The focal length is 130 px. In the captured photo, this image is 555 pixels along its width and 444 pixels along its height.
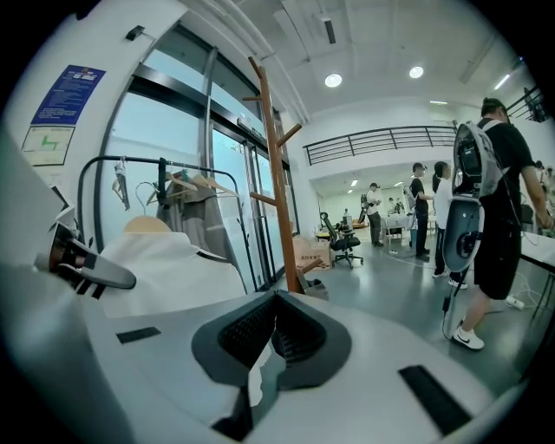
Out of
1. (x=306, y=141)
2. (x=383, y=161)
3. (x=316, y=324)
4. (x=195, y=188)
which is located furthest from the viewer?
(x=306, y=141)

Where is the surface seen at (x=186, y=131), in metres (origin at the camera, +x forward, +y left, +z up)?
(1.046, 0.978, 0.987)

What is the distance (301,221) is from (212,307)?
3582 mm

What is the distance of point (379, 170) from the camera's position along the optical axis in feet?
12.355

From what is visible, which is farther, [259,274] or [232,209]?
[259,274]

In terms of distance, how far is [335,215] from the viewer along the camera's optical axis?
5.564m

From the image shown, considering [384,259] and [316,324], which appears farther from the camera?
[384,259]

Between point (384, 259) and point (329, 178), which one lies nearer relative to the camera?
point (384, 259)

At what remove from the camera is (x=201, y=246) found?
682mm

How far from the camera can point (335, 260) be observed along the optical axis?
263.4 centimetres

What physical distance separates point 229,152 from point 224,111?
590 millimetres

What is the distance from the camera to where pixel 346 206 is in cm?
542.1

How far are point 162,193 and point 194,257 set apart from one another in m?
0.597

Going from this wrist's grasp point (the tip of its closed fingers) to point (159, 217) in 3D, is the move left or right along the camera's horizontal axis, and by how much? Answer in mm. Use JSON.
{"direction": "left", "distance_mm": 748}

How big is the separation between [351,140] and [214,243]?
5206 mm

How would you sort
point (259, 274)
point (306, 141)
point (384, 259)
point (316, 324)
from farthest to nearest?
point (306, 141), point (384, 259), point (259, 274), point (316, 324)

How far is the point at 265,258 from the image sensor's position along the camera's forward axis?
6.680 feet

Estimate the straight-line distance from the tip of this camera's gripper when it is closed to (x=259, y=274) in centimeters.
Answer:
195.4

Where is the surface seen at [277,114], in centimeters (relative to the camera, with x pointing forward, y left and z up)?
(346.8, 2.0, 352.9)

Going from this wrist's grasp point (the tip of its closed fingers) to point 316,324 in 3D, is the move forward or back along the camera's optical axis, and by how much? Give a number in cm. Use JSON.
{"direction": "back", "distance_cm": 3.9}

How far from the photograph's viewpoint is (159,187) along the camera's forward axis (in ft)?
1.806

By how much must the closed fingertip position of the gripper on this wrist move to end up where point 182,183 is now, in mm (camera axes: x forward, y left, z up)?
(478, 496, 270)

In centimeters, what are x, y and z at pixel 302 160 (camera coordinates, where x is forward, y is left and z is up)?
(390.5, -75.1, 202.9)

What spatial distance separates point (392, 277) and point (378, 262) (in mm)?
716

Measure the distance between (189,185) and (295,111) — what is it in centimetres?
495.2

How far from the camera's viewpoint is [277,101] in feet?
9.947

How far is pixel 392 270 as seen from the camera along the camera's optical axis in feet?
5.920
